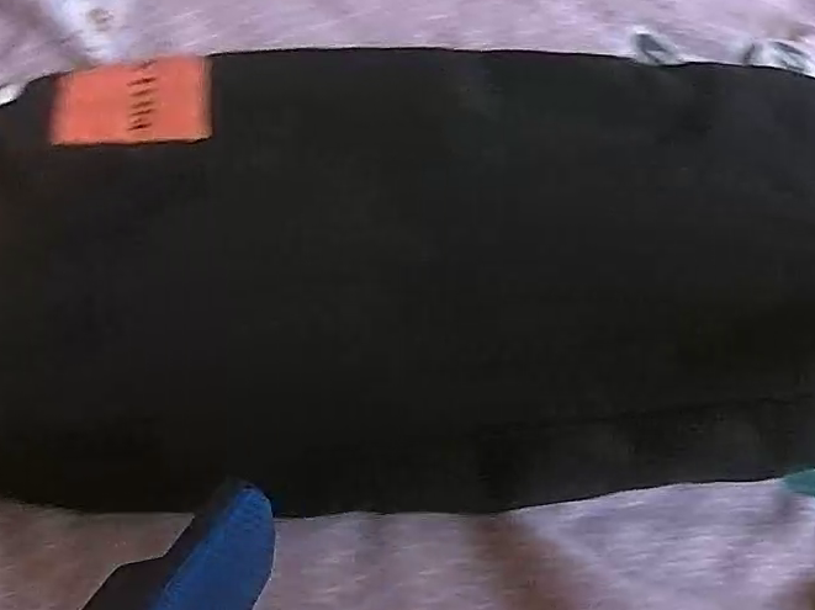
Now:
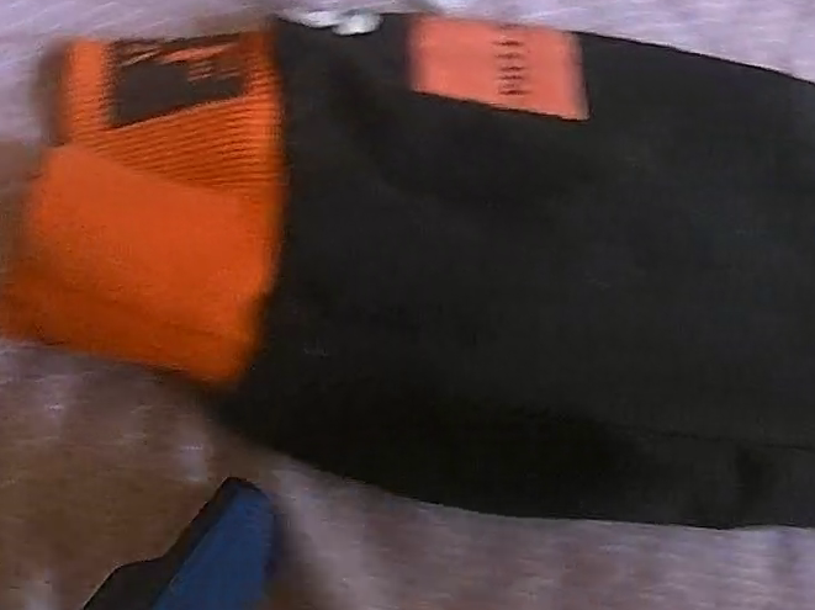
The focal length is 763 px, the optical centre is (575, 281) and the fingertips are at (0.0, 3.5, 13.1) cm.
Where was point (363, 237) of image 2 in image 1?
out of view
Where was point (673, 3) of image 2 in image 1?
[329, 2]
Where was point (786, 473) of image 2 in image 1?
[387, 458]
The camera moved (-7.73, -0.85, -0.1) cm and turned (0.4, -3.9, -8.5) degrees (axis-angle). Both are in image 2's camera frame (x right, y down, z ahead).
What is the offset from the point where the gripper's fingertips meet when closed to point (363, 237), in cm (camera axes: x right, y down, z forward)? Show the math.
Same point in image 1: out of view, so can't triangulate
Depth ≈ 14.0 cm
Right of the camera = (x - centre x) · depth / focal length = (363 - 575) · 14.0 / 763 = -3.9 cm
Down from the camera = (y - centre y) · depth / focal length = (237 - 281) · 14.0 / 763 = -0.8 cm
From the fingertips = (right, down, depth) - fingertips = (-3.9, -0.8, 14.0) - (0.0, 3.5, 13.1) = (-3.9, -4.3, 0.9) cm
Between the fingers? no
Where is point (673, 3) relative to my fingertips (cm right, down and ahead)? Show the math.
Same point in image 1: (329, 2)
Lens distortion: too large to triangulate
Depth ≈ 22.0 cm
Right of the camera ≈ 3.0 cm
Down from the camera ≈ -8.5 cm
From the fingertips = (right, down, depth) - fingertips = (3.0, -8.5, 22.0) - (0.0, 3.5, 13.1) = (3.0, -12.0, 8.9) cm
Between the fingers? no
